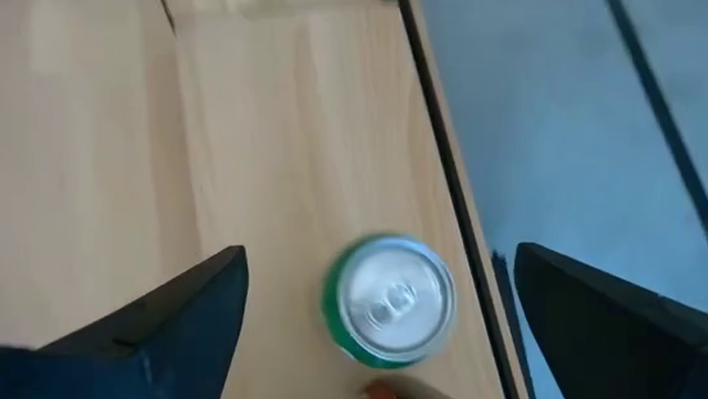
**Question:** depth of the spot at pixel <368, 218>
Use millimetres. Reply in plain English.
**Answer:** 330mm from the camera.

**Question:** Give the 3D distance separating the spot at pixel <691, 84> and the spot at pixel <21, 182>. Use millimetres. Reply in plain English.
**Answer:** My estimate is 1942mm.

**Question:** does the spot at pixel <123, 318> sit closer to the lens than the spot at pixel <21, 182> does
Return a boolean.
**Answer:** true

